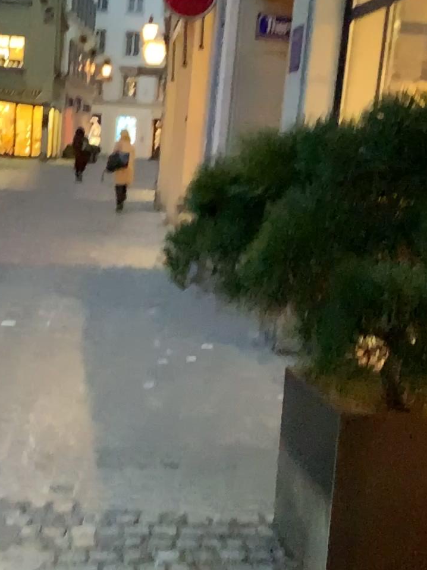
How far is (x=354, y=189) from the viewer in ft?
8.51

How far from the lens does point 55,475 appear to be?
382 centimetres

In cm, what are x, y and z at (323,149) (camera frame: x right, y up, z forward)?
(31, 38, 270)

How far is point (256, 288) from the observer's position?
2.58 m

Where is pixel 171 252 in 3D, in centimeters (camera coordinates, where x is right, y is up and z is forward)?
(-13, 10, 287)

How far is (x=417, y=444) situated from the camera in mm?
2755

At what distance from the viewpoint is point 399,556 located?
2.80 metres

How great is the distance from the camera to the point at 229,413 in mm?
4906

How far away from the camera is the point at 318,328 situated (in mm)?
2460

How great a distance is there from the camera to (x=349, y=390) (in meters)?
2.43

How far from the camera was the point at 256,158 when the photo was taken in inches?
116
